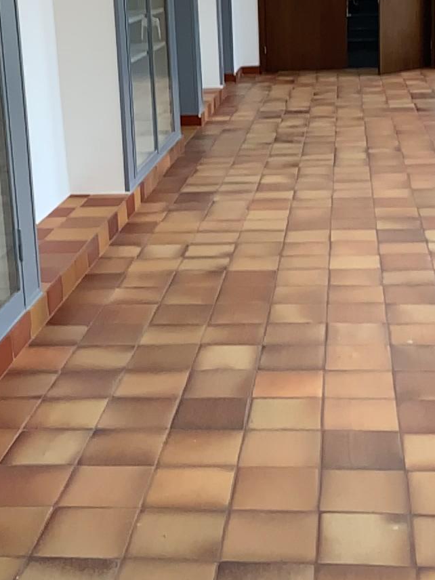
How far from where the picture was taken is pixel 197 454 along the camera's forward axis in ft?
11.1

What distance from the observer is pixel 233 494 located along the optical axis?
3.13 m

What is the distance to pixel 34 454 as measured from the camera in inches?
135

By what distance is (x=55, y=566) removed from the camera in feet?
9.24

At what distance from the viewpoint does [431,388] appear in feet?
12.4

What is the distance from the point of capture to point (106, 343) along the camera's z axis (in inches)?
171

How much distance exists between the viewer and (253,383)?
3901 mm

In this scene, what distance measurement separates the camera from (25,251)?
14.8ft

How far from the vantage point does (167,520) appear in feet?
9.89
